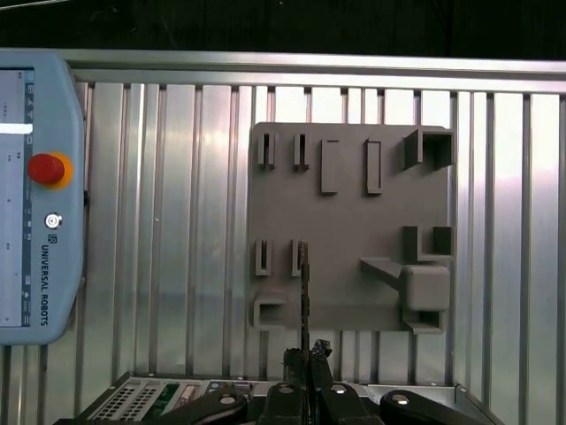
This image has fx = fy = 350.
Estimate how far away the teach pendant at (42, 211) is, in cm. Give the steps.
Physical size ≈ 29.3 cm
Endpoints: (42, 51), (42, 344)
Size in pixels = 344 - 51 = 293 px
Depth = focal length · physical size / size in pixels = 350 · 29.3 / 293 = 35.0 cm
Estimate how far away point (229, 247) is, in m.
0.37
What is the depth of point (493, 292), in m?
0.37
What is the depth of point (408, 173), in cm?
36.9
